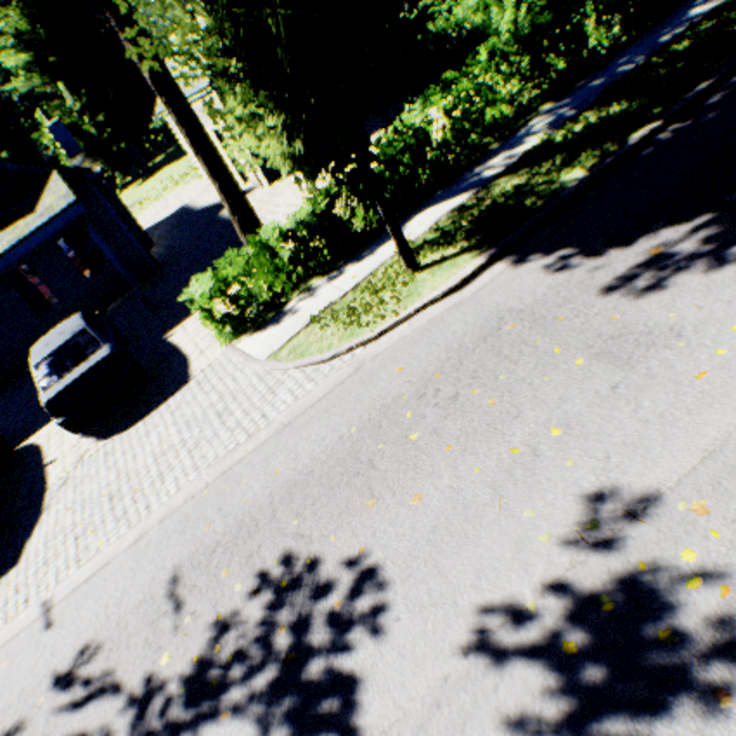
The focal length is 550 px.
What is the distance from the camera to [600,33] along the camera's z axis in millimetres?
13673

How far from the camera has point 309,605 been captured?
496cm

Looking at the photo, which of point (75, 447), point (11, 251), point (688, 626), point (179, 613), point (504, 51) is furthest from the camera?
point (11, 251)

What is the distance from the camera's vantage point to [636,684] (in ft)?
11.1

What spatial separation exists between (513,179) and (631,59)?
4.01 metres

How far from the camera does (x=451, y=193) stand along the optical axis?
11.1 m

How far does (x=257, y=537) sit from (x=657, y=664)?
4.04m

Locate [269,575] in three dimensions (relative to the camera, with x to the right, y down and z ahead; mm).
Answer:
(-1033, 2178, 5480)

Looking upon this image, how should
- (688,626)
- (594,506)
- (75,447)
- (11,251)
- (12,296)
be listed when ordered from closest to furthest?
1. (688,626)
2. (594,506)
3. (75,447)
4. (11,251)
5. (12,296)

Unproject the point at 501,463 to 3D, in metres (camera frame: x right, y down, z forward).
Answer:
(1.26, 0.94, 5.31)

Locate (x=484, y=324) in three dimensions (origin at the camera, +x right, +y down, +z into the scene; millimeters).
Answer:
(1444, -496, 7294)

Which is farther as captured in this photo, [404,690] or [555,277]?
[555,277]

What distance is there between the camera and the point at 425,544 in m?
4.94

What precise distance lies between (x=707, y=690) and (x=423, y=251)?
737cm

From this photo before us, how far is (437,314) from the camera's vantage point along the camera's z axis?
803 cm

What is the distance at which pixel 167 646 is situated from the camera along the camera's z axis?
5316 millimetres

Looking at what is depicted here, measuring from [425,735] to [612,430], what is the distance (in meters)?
3.02

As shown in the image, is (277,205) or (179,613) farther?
(277,205)

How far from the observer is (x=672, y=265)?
652cm

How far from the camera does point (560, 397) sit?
5.67 m

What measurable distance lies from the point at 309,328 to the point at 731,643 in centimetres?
730

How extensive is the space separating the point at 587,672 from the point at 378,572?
194cm

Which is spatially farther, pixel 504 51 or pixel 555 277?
pixel 504 51
